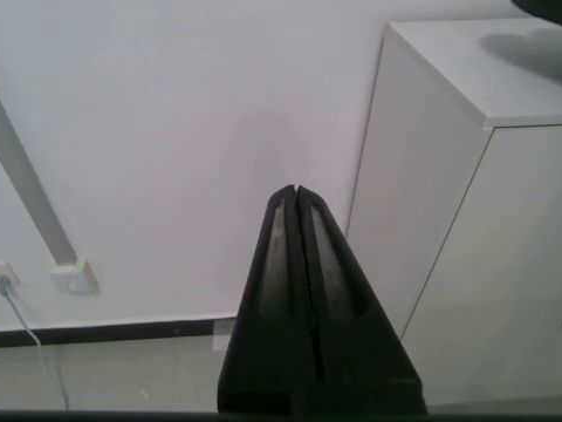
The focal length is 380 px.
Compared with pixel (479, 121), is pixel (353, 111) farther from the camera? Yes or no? Yes.
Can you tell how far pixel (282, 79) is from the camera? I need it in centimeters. 55.7 cm.
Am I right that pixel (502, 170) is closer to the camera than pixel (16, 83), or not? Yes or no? Yes.
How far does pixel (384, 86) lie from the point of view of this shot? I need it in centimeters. 52.9 cm.
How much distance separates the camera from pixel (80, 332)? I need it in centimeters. 91.5 cm.
